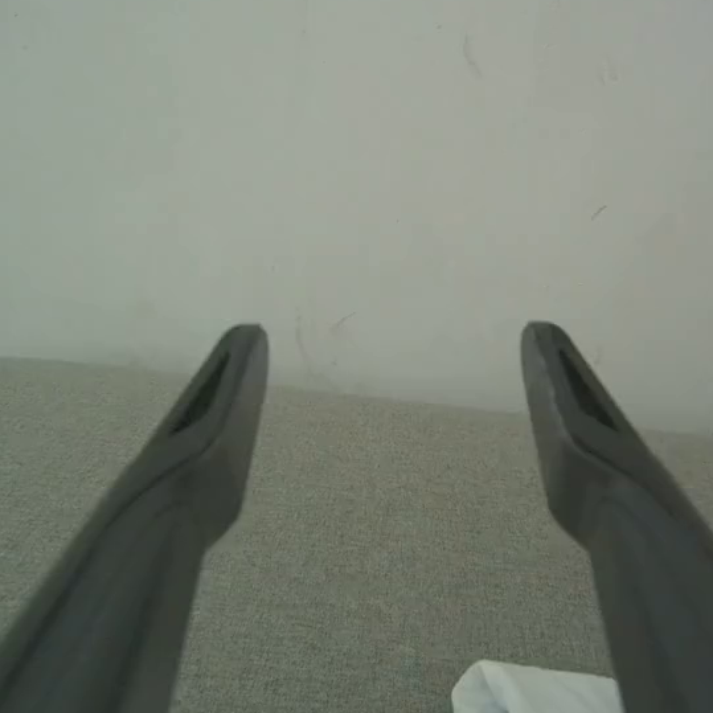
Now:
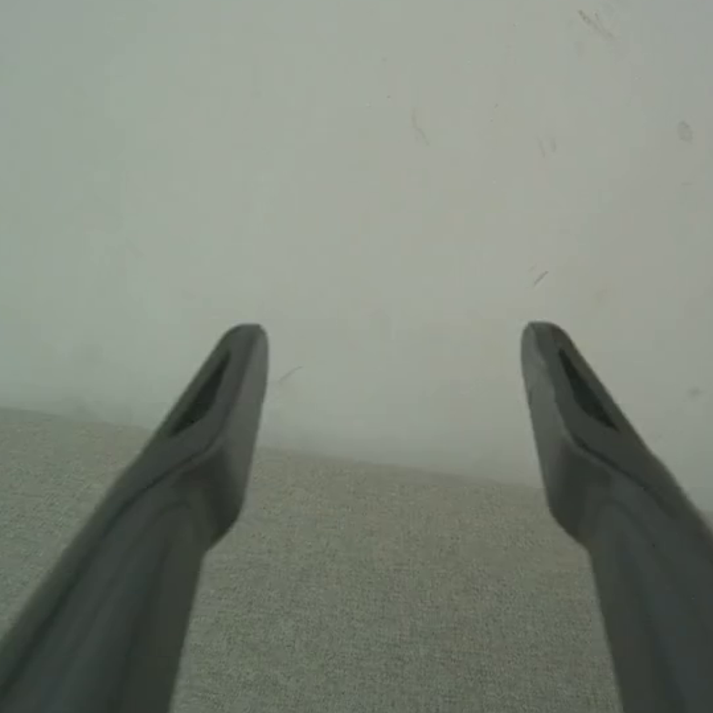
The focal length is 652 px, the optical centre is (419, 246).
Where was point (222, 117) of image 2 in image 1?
[267, 59]
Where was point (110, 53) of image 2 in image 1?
out of view
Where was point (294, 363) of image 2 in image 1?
[347, 308]
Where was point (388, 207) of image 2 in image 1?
[439, 146]
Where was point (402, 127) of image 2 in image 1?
[453, 62]
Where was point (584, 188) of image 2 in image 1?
[641, 119]
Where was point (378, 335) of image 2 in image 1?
[432, 277]
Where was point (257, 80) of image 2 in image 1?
[301, 18]
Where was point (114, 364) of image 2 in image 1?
[168, 315]
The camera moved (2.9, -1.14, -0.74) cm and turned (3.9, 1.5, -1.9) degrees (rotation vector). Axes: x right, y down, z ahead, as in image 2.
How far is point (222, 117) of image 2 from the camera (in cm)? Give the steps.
Match in image 1: (267, 59)
Lens distortion: small
With the camera's turn undone = (267, 59) rotated by (-3.9, -1.5, 1.9) degrees = (257, 100)
Parallax in x = 257 - 222 = 35 px
Pixels from centre = 257 - 419 = -162 px
Depth = (focal length * move right - pixels from centre * move ahead) / parallax = (652 * 2.9 - (-162) * (-0.74)) / 35 = (1890.8 - 119.88) / 35 = 1770.92 / 35 = 50.6 cm
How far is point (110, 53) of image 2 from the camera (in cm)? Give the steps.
Match in image 1: out of view, so can't triangulate
Depth by eye: about 50.3 cm
